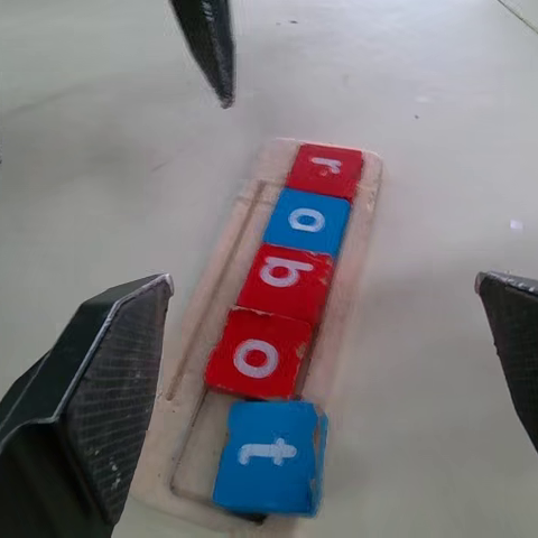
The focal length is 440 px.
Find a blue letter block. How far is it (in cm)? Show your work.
Position in the image: (272, 456)
Edges: (265, 512), (276, 403)
Apparent size = √((276 - 265)² + (512 - 403)²) = 110 px
Real size ≈ 3.1 cm
Distance from the camera = focal length × real size / apparent size = 440 × 3.1 / 110 = 12.4 cm
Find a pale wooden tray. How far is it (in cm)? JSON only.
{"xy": [175, 473], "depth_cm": 14.3}
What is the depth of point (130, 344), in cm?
7.6
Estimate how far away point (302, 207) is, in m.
0.195
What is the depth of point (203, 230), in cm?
20.2
